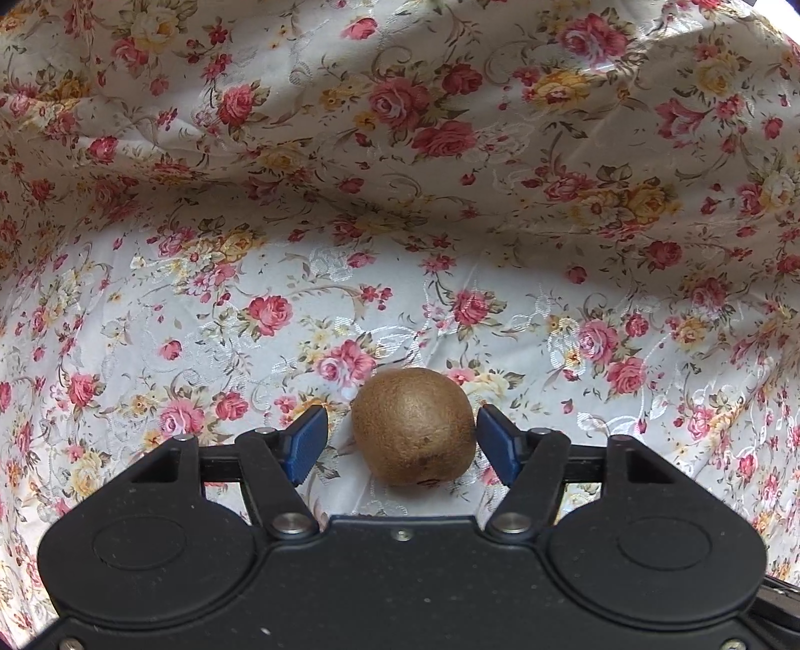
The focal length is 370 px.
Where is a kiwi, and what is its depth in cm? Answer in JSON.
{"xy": [414, 426], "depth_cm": 14.2}
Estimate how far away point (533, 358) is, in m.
0.20
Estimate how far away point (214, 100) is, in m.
0.15
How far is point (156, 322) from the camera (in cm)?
18.8
